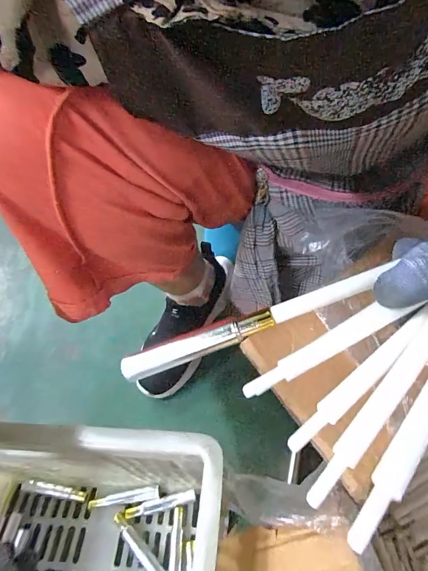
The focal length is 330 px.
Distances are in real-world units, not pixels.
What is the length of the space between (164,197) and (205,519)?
0.708 ft

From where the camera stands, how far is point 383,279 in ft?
0.502

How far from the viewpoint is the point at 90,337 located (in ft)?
1.952

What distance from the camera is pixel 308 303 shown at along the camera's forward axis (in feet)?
0.573

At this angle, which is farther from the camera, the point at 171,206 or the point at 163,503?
the point at 163,503

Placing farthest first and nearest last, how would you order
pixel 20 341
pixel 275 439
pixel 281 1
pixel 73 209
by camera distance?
pixel 20 341
pixel 275 439
pixel 73 209
pixel 281 1

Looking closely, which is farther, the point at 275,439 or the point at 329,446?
the point at 275,439

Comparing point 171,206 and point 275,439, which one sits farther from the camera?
point 275,439

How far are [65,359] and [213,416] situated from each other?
275 millimetres

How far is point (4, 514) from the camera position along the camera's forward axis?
1.508ft

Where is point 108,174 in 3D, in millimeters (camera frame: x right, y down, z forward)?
(-65, -69, 202)

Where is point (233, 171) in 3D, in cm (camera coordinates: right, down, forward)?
(1.8, -10.5, 29.1)

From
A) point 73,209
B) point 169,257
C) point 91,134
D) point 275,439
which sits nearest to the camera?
point 91,134

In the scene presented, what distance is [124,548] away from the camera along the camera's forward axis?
0.425 metres

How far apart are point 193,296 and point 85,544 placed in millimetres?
333

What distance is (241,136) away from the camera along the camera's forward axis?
0.188m

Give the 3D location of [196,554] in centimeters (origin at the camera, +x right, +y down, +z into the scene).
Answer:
(-1.0, 16.4, 21.0)

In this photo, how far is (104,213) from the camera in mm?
222

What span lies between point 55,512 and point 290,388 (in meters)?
0.410

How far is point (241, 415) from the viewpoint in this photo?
1.677 ft

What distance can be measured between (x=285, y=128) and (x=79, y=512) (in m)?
0.518

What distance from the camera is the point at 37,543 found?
440 mm

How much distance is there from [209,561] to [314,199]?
30.1cm
